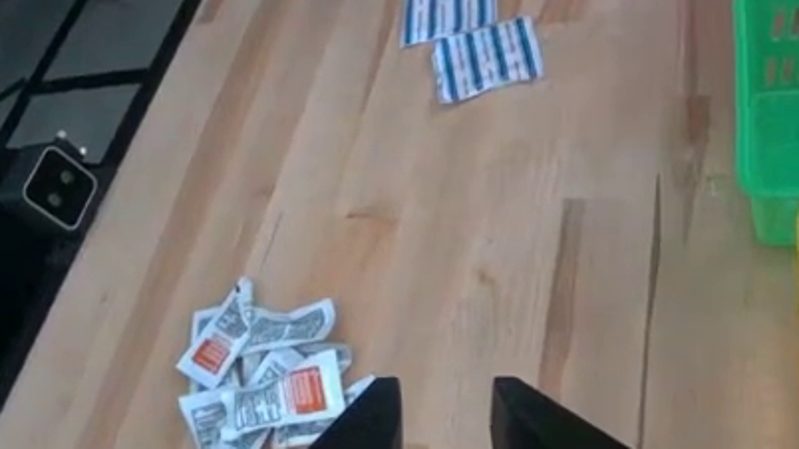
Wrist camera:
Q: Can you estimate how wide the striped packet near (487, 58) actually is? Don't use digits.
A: six centimetres
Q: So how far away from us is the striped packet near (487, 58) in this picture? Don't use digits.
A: thirty-nine centimetres
